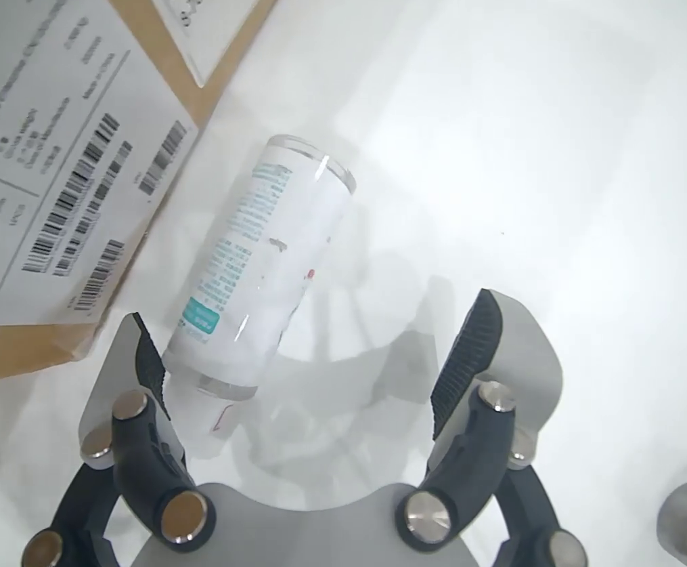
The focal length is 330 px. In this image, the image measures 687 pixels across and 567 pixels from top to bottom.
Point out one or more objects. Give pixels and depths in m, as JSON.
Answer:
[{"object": "white bottle", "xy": [263, 275], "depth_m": 0.122}]

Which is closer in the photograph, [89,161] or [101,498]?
[101,498]

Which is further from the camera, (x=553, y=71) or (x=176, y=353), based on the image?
(x=553, y=71)

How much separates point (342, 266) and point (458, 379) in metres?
0.078

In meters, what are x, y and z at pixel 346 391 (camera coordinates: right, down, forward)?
(0.001, 0.050, 0.152)

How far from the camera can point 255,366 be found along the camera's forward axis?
0.129 meters

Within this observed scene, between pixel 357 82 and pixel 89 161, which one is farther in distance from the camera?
pixel 357 82

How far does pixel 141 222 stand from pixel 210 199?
0.033 metres

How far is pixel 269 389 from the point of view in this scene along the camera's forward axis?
0.151 metres

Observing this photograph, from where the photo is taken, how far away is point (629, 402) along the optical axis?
153mm

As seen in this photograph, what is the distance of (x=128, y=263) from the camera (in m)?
0.156

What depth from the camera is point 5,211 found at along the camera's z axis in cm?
8.3

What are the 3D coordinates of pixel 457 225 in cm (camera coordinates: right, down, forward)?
(5.3, -2.6, 15.6)

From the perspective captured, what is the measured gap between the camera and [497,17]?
0.528ft

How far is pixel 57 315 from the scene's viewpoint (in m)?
0.122

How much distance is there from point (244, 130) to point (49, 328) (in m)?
0.121

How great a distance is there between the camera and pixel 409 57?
0.160 meters

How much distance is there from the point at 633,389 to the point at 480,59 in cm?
17.4
